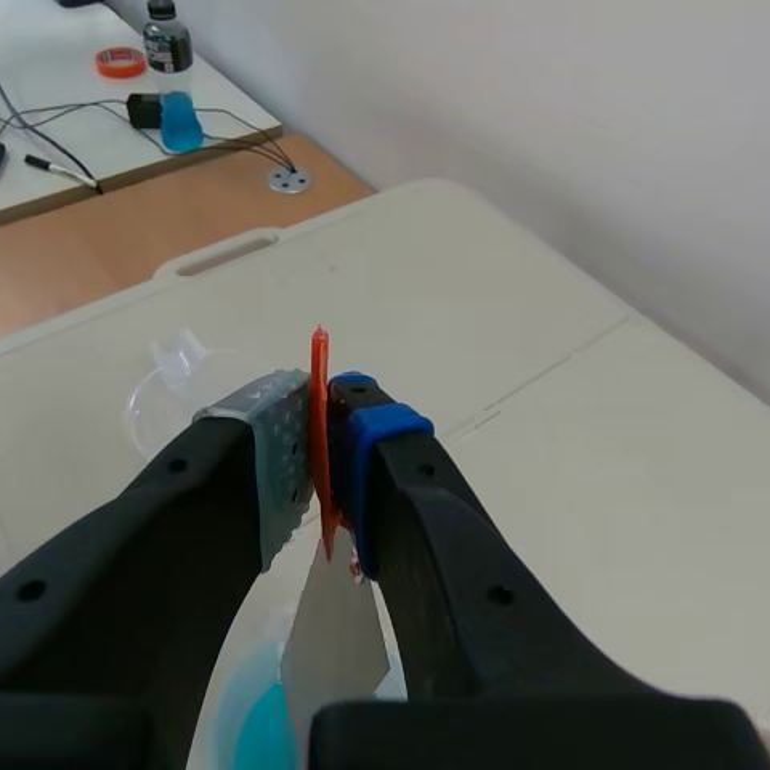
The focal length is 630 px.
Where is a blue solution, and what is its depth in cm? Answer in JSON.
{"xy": [182, 129], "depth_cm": 104.5}
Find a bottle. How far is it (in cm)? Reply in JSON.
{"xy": [167, 39], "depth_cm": 92.0}
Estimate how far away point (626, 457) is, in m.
0.476
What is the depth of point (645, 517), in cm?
44.6
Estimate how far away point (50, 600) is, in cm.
6.2
